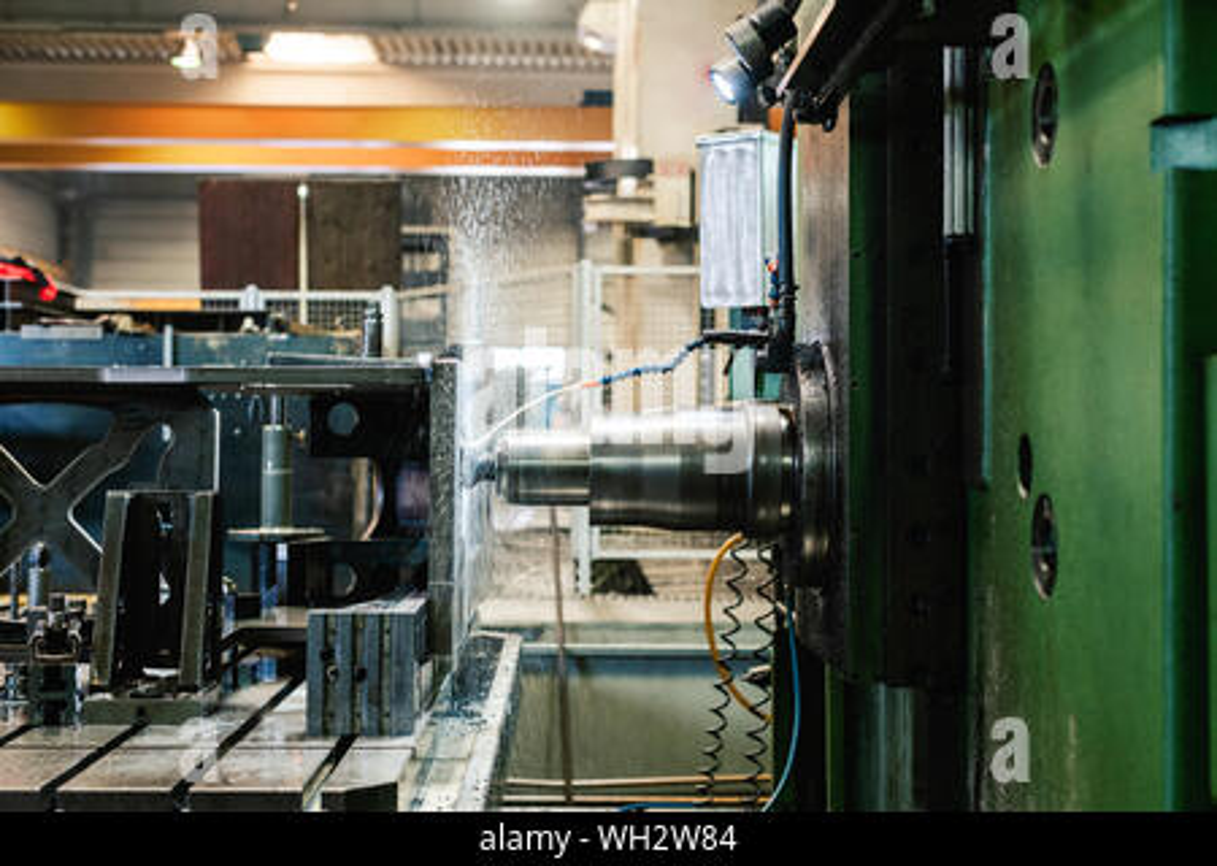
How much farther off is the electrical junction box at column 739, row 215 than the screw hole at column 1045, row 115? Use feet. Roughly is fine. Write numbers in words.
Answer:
Three feet
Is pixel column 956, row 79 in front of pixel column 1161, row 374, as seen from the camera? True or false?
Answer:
False
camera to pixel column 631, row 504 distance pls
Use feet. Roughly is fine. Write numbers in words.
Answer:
Seven feet
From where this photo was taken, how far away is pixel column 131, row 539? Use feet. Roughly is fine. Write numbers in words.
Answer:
Eight feet
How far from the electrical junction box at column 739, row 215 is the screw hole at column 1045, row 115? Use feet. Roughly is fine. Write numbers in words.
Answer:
Three feet
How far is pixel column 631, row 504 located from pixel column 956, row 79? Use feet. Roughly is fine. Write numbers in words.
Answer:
Three feet
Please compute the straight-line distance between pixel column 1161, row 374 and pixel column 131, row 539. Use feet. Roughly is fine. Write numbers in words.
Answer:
Five feet
